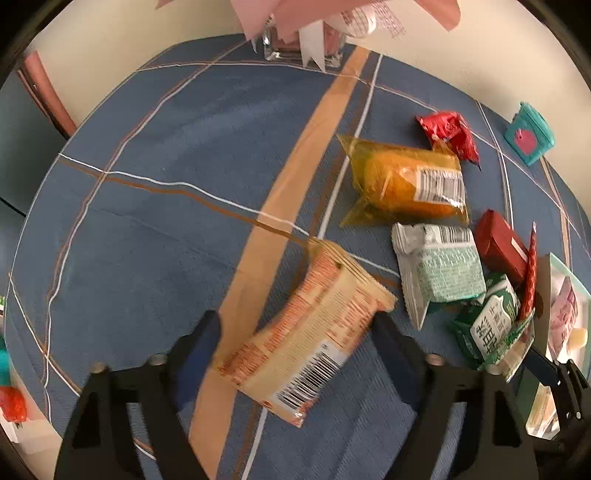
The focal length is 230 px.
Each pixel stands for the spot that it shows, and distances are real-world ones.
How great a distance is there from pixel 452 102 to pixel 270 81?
0.877 ft

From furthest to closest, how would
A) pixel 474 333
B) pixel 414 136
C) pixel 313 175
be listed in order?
1. pixel 414 136
2. pixel 313 175
3. pixel 474 333

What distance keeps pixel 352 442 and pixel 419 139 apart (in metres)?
0.27

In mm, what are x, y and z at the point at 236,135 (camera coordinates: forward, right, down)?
(176, -51, -104)

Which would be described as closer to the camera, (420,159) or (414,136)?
(420,159)

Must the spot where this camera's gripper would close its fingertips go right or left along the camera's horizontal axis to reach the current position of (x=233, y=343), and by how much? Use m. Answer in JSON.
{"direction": "left", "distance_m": 0.037}

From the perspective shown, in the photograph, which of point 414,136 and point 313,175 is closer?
point 313,175

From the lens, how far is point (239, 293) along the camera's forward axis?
136 millimetres

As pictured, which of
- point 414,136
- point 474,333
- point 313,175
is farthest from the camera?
point 414,136

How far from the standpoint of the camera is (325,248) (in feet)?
0.40

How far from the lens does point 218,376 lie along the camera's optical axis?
0.12 meters

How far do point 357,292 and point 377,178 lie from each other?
0.07 meters

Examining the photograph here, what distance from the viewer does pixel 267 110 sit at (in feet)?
0.61

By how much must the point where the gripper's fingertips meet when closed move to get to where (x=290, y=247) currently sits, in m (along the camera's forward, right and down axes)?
(0.016, -0.002, -0.039)

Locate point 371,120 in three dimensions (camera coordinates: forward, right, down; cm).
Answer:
(18.7, 7.6, -13.2)

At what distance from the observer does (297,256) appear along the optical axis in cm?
14.5

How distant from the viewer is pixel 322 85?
204 millimetres

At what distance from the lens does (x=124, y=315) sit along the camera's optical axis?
12.8 centimetres

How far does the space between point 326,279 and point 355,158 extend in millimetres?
81

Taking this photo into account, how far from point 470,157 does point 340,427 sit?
237 millimetres

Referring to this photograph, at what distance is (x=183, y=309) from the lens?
13.2 cm

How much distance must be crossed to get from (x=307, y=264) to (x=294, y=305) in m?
0.04

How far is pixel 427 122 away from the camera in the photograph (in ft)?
0.49

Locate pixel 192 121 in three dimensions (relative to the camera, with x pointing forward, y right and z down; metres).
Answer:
(0.185, -0.104, -0.134)

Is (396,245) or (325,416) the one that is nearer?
(325,416)

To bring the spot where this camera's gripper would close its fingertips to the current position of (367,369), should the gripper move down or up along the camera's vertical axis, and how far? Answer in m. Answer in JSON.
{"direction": "down", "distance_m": 0.038}

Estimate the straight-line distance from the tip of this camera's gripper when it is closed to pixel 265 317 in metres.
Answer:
0.02
